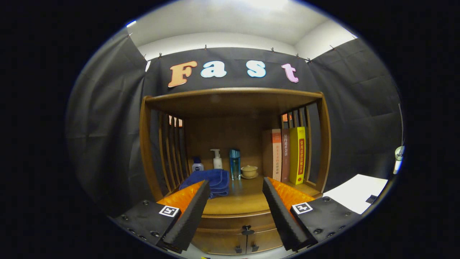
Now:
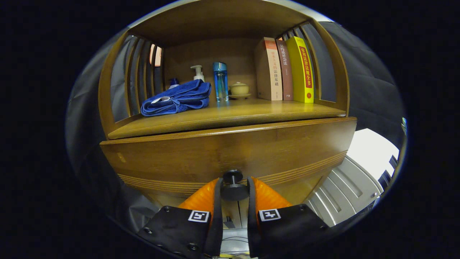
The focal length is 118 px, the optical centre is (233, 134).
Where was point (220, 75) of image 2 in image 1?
[235, 161]
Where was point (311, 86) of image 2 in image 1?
[302, 172]
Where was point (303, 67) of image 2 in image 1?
[298, 159]
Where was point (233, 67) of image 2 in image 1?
[245, 149]
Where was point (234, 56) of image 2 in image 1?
[246, 138]
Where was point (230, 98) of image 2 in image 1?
[242, 178]
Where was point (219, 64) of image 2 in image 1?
[234, 151]
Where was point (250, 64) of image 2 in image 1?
[258, 145]
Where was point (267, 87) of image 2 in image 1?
[270, 172]
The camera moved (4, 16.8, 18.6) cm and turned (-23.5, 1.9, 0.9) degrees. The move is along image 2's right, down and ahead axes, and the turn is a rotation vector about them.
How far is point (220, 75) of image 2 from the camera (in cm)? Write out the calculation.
In image 1: (235, 161)
Lens distortion: too large to triangulate
Depth ≈ 39.5 cm
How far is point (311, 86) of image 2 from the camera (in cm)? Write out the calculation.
In image 1: (302, 172)
Lens distortion: too large to triangulate
Depth ≈ 27.1 cm
